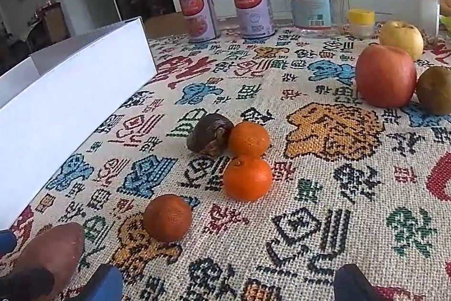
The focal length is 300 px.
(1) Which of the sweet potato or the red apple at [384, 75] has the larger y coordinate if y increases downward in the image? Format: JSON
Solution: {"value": "the sweet potato"}
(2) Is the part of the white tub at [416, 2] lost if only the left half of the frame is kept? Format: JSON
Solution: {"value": "yes"}
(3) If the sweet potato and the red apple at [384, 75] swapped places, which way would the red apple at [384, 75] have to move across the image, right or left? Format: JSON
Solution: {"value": "left"}
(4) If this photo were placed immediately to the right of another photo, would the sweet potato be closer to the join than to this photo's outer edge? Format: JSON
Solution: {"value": "yes"}
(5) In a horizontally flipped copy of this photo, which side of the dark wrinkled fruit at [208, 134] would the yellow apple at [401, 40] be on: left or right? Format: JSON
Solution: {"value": "left"}
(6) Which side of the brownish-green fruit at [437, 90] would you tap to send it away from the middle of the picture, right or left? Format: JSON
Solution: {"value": "left"}
